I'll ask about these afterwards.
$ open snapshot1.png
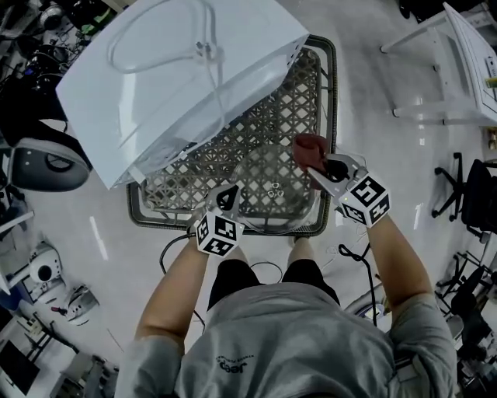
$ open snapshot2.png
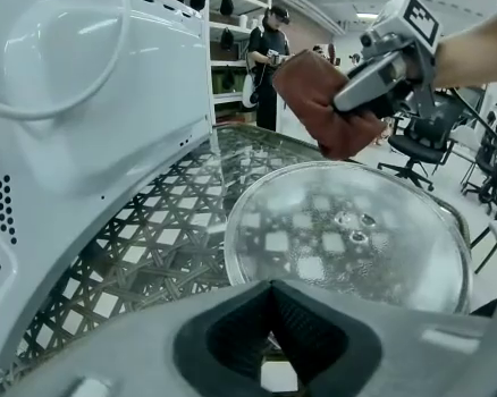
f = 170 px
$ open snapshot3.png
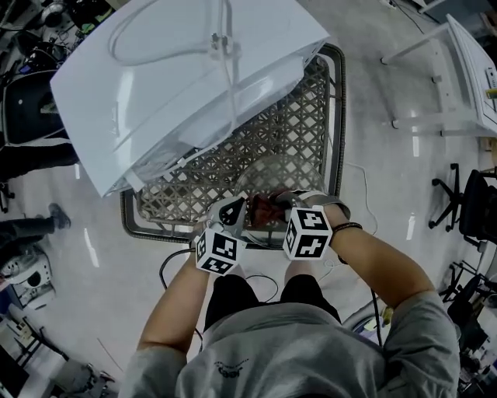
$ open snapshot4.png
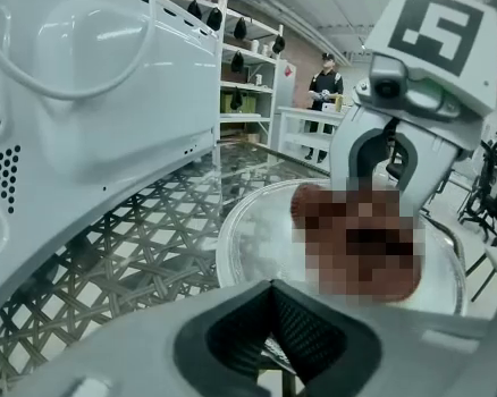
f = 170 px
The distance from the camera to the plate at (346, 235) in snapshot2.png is 162 mm.
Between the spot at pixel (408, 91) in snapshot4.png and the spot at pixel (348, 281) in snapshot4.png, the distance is 135 mm.
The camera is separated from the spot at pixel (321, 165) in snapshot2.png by 240 mm.
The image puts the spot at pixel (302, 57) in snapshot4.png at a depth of 3031 mm.
